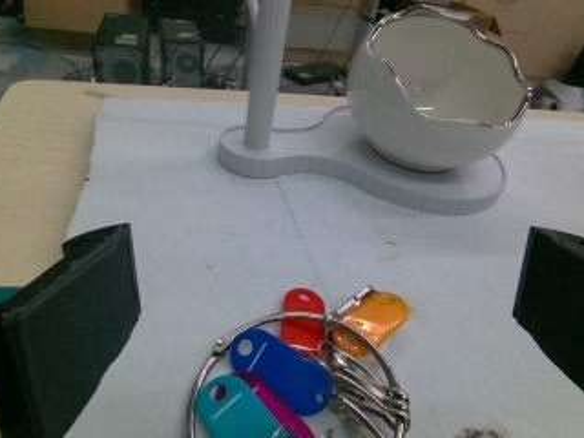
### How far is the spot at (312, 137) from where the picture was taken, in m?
0.335 m

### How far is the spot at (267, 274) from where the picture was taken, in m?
0.226 m

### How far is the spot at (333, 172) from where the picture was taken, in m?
0.316 m

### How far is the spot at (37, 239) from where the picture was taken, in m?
0.239 m

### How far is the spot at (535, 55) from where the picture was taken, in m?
2.820 m

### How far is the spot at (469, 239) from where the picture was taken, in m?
0.286 m

